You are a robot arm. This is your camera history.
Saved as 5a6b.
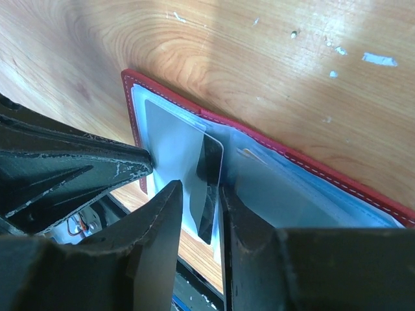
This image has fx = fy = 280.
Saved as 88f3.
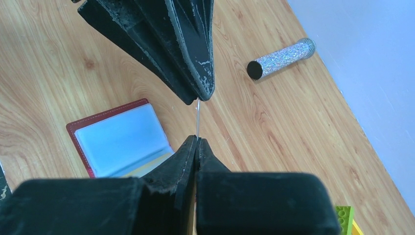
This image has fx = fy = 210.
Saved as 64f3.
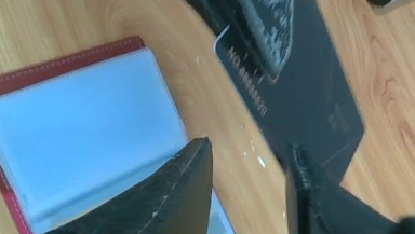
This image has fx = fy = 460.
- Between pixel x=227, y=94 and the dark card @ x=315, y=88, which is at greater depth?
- Pixel x=227, y=94 sits farther back.
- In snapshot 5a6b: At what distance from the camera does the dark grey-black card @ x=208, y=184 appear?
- The dark grey-black card @ x=208, y=184 sits about 15.2 cm away.
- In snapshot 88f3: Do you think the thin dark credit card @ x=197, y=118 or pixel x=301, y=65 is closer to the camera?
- I'd say the thin dark credit card @ x=197, y=118.
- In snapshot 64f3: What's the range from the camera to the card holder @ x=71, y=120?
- Somewhere near 25.4 cm.
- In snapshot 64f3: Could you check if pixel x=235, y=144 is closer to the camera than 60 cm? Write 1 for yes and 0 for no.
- 1
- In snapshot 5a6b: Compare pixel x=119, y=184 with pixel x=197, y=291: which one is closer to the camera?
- That would be pixel x=119, y=184.
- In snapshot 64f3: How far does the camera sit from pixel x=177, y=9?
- Somewhere near 31.3 cm.
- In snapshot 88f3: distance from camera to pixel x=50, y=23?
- Looks like 27.0 cm.
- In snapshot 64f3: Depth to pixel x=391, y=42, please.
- I'd say 40.4 cm.
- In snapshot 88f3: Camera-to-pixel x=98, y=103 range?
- The camera is 26.6 cm from pixel x=98, y=103.
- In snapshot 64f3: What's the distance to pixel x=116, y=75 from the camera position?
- I'd estimate 26.9 cm.
